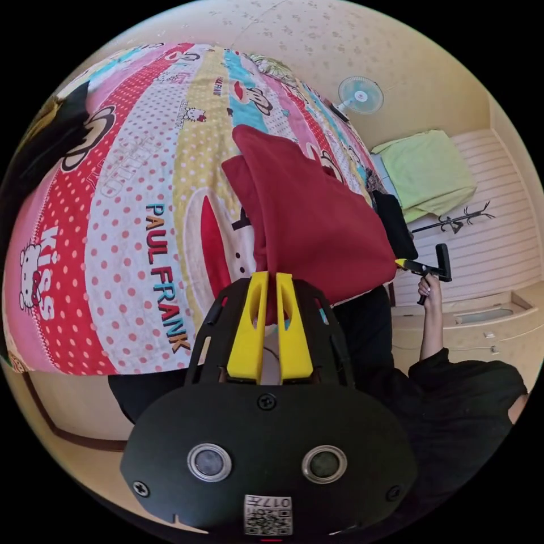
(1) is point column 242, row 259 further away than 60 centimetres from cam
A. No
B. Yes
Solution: A
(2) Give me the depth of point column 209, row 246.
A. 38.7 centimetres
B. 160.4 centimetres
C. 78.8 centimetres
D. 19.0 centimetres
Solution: D
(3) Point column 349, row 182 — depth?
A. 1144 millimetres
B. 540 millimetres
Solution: B
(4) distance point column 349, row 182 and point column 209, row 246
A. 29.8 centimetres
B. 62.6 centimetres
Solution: B
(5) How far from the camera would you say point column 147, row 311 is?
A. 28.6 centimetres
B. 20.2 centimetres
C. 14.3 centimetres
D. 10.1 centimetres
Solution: C
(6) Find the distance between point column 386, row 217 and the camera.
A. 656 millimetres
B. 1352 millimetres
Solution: A
